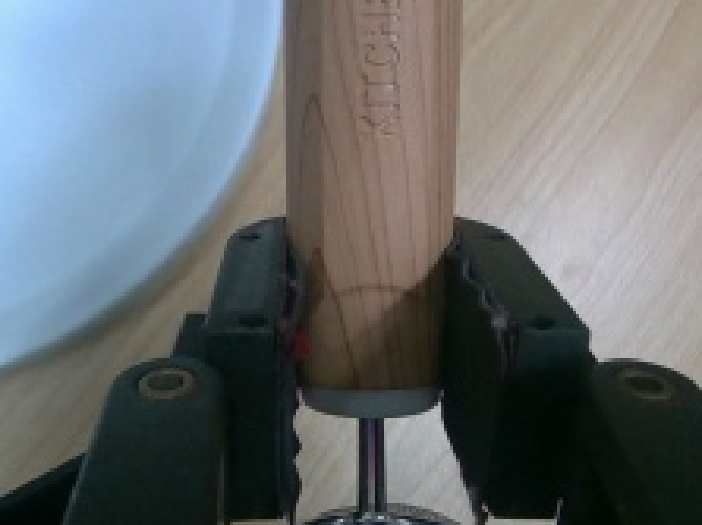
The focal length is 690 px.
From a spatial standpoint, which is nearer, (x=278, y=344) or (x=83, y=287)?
(x=278, y=344)

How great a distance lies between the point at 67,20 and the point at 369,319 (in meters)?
0.130

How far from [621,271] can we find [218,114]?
0.399 ft

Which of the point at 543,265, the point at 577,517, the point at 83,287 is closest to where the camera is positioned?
the point at 577,517

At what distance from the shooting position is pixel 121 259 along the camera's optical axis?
0.543ft

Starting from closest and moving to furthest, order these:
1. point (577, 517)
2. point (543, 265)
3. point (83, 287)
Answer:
1. point (577, 517)
2. point (83, 287)
3. point (543, 265)

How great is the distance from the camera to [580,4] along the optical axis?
0.212 m

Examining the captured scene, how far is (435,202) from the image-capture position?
0.096 m

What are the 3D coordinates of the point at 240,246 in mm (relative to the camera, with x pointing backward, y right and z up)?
(-98, -16, 2)

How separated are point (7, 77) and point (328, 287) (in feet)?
0.400

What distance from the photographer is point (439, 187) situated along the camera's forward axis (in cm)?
9.6

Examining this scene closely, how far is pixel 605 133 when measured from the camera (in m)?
0.207

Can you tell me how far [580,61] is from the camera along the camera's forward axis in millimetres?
209

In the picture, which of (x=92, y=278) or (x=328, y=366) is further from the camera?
(x=92, y=278)

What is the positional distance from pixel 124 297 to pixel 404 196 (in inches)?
3.78

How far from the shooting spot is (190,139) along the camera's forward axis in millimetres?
174

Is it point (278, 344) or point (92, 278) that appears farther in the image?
point (92, 278)

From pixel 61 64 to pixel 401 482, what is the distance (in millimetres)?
140

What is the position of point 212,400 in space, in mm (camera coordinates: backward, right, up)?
(-69, -14, -14)

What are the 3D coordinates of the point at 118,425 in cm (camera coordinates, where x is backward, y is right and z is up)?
(-6.4, -2.2, -1.6)

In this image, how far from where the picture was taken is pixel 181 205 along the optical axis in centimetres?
17.0

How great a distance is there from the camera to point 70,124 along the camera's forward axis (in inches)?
6.65
